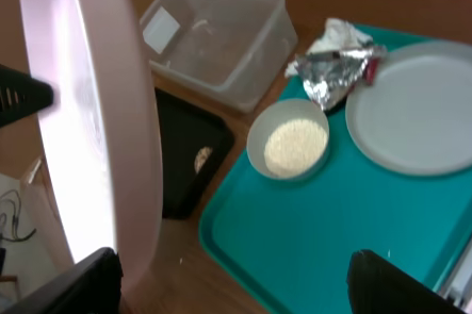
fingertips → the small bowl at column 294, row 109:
42.7 cm
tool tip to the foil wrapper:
43.9 cm
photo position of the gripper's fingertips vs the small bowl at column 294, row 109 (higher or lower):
lower
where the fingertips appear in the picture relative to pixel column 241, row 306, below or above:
above
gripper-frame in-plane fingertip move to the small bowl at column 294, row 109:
8.6 cm right, then 9.8 cm down
